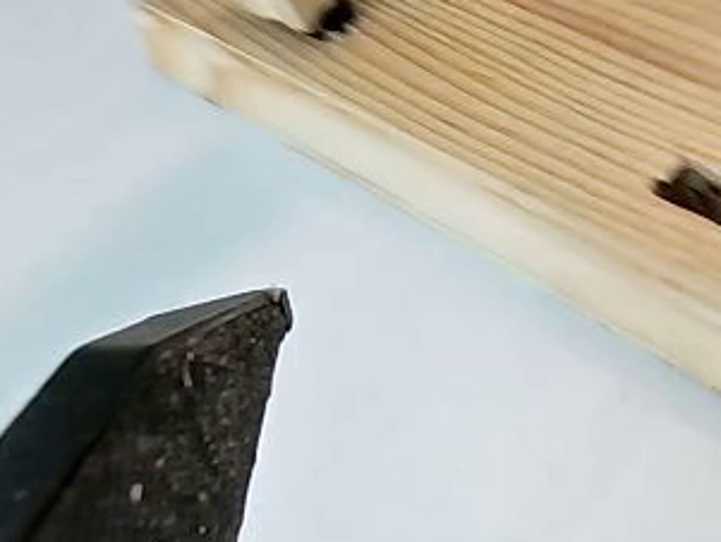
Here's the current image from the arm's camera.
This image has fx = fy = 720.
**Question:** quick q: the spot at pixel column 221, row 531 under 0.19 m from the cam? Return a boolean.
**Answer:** true

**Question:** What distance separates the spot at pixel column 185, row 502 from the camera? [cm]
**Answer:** 7.6 cm or so.

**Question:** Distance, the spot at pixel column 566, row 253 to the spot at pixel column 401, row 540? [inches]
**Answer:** Roughly 2.7 in in a straight line.

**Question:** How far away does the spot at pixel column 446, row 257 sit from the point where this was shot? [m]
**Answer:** The depth is 0.192 m.

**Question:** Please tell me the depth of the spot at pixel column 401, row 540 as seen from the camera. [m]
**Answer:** Estimated at 0.148 m.

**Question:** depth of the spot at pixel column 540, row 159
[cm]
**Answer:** The spot at pixel column 540, row 159 sits about 15.9 cm away.

